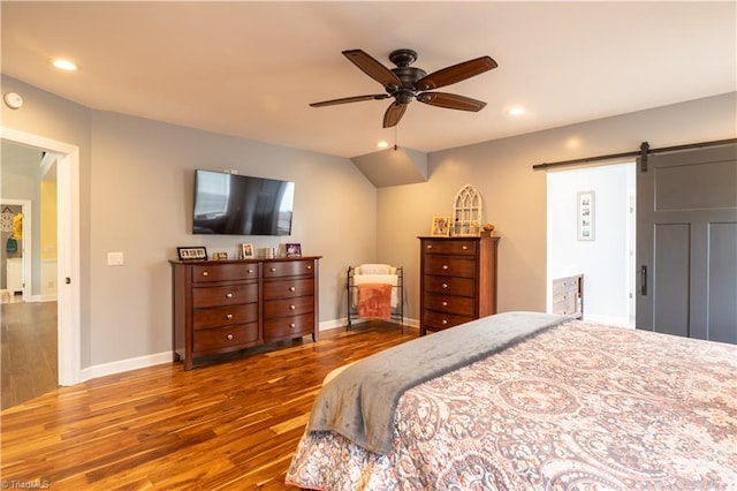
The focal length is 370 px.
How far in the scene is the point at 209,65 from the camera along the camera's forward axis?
2.47 m

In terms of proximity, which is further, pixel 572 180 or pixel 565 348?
pixel 572 180

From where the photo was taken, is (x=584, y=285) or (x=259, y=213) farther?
(x=584, y=285)

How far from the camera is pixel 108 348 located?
11.4ft

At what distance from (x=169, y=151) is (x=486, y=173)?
3.59 metres

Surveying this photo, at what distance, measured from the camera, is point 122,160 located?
3.56m

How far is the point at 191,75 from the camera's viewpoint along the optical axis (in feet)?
8.68

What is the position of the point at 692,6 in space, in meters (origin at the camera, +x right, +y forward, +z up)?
(1.64, 1.86, 1.21)

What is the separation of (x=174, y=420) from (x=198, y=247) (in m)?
1.94

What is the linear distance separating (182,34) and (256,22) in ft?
1.52

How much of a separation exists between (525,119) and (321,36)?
2379 mm

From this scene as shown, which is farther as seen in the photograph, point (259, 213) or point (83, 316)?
point (259, 213)

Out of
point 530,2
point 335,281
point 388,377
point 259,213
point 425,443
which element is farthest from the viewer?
point 335,281

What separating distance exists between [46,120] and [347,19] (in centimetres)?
266

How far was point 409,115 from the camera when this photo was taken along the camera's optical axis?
140 inches

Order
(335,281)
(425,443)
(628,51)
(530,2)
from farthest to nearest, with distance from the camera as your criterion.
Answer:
(335,281) → (628,51) → (530,2) → (425,443)

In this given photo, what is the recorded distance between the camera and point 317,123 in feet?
12.3

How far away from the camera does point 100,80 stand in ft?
8.95

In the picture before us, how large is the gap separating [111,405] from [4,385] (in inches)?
46.9

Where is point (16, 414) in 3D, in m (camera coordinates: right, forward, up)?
(-2.54, 2.66, -1.22)

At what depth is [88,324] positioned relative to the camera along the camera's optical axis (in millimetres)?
3338

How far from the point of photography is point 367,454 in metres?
1.44

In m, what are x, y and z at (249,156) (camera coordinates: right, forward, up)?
(-1.43, 4.41, 1.07)
